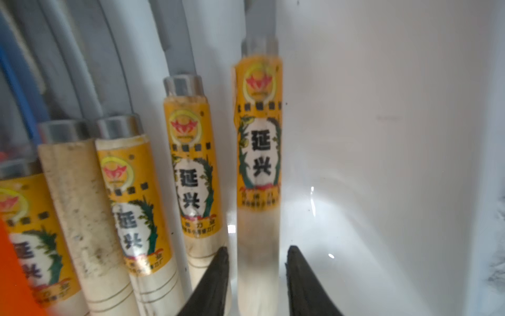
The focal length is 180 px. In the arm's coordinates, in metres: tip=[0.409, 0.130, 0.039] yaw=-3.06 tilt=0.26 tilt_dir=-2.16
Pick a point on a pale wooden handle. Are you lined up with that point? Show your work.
Pale wooden handle: pixel (258, 153)
Where the gripper would land: (248, 225)
Error right in the image ≈ 0.001 m
Error up in the image ≈ 0.054 m
Image right, in the arm's axes = (cos(yaw), sin(yaw)) = (cos(-3.06), sin(-3.06)) = (-0.997, -0.082)
Image up, in the arm's axes = (-sin(yaw), cos(yaw)) = (0.082, -0.997)
Move = error right × image right + error up × image up = 0.001 × (-0.997, -0.082) + 0.054 × (0.082, -0.997) = (0.003, -0.054) m
Target = tip + move = (0.409, 0.130) + (0.003, -0.054) = (0.412, 0.076) m
Distance to move = √(0.003² + (-0.054)²) = 0.054 m
Lined up (within 0.02 m)? 0.054 ≥ 0.02, so no
